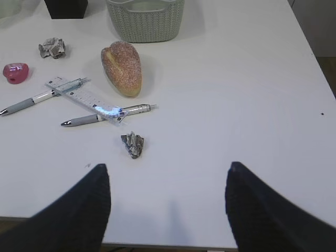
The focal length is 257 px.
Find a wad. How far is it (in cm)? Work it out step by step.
Location: (133, 144)
Edges: (129, 133), (141, 154)
Apparent size = √((141 - 129)² + (154 - 133)²) = 24 px
Physical size ≈ 3.4 cm
Depth = focal length × physical size / apparent size = 257 × 3.4 / 24 = 36.4 cm
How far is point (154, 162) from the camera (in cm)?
36.3
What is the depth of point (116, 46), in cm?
42.9
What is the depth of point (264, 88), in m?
0.45
